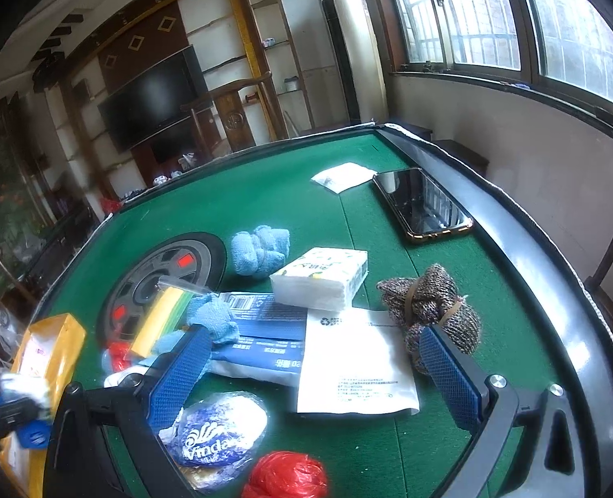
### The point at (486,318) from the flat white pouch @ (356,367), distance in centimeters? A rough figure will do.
11 centimeters

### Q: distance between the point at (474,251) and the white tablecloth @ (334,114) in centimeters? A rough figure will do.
no white tablecloth in this image

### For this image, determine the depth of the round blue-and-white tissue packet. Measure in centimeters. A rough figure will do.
12 centimeters

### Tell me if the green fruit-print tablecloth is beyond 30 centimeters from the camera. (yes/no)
green fruit-print tablecloth not visible

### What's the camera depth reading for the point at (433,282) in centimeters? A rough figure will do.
14 centimeters

